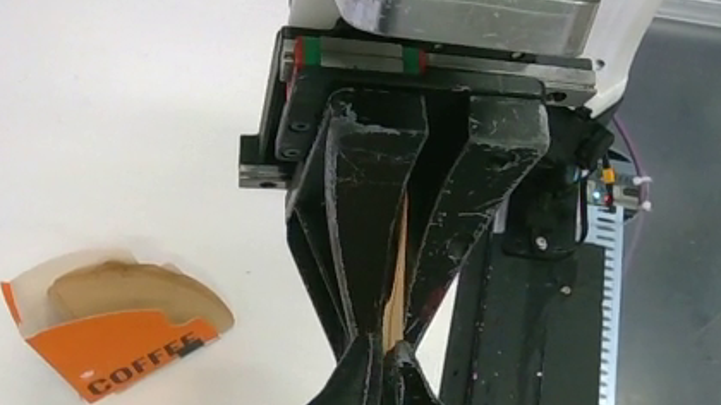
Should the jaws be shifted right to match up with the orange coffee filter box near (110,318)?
No
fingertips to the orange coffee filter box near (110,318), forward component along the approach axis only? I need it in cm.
21.9 cm
